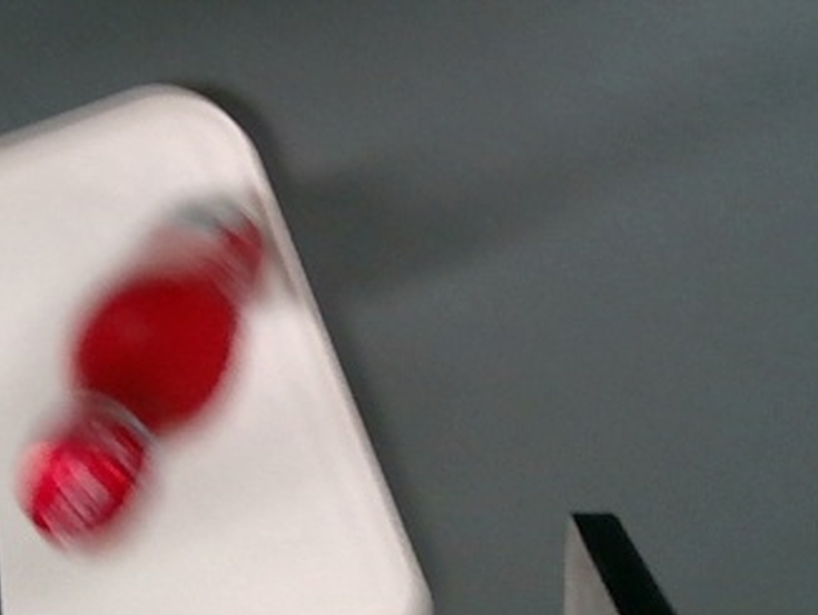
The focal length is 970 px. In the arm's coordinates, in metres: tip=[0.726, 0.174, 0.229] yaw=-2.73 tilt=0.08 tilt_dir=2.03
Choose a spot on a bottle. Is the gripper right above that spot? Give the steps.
Bottle: at (156, 340)
Spot straight below the gripper: (309, 214)
Offset right in the picture ~ -0.040 m
Offset up in the picture ~ -0.010 m
Picture right, in the arm's axes = (cos(yaw), sin(yaw)) = (cos(-2.73), sin(-2.73)) = (-0.916, -0.400)
Picture up, in the arm's axes = (-sin(yaw), cos(yaw)) = (0.400, -0.916)
Move = offset right * picture right + offset up * picture up = -0.040 * (-0.916, -0.400) + (-0.010) * (0.400, -0.916) = (0.033, 0.025) m
Target = tip + move = (0.726, 0.174) + (0.033, 0.025) = (0.759, 0.199) m
Distance to move = sqrt(0.033**2 + 0.025**2) = 0.041 m
Lined up (within 0.02 m)? 0.041 >= 0.02, so no
